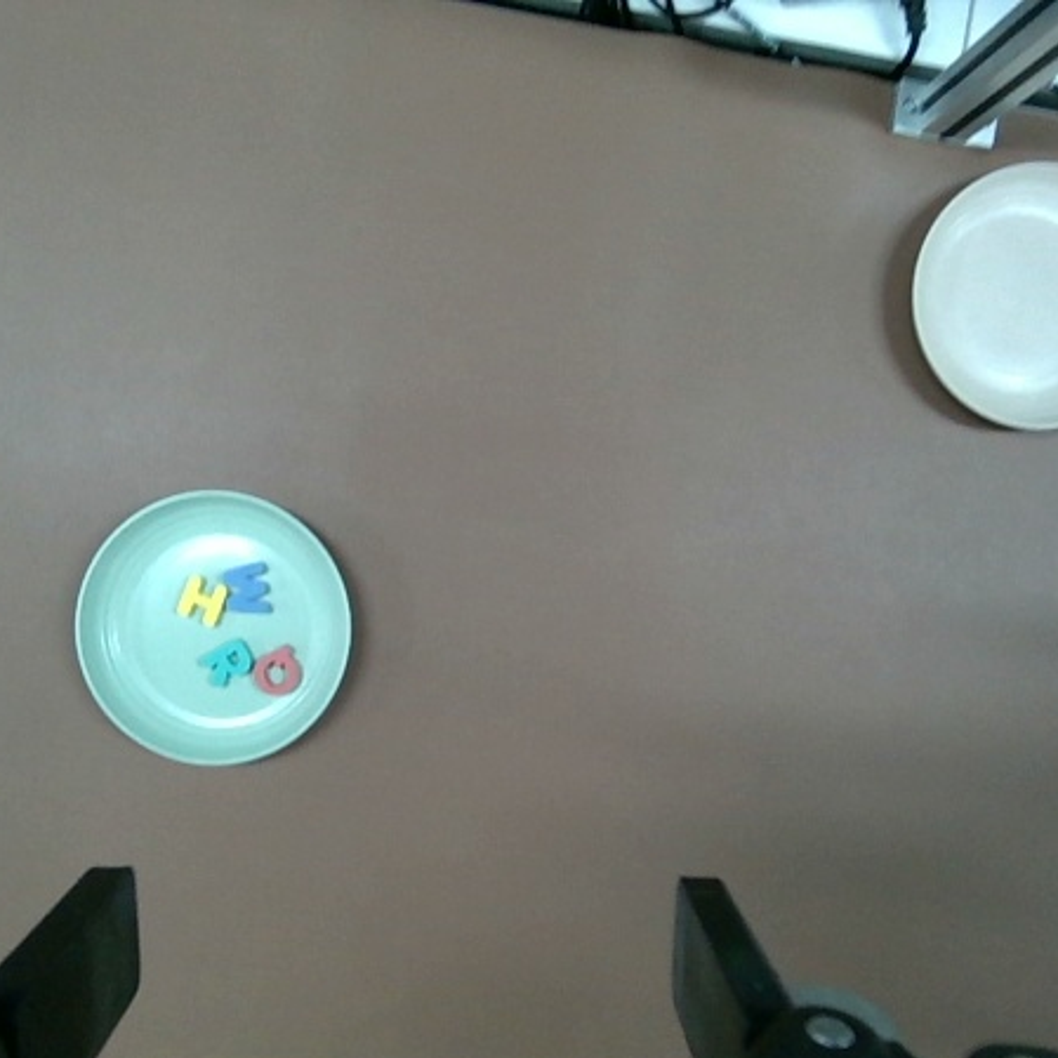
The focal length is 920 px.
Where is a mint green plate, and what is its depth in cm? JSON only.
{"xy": [215, 677], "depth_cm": 67.6}
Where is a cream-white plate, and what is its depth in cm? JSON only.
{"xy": [1037, 300], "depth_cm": 69.4}
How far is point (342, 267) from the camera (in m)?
0.682
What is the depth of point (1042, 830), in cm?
72.5
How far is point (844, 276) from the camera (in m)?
0.702
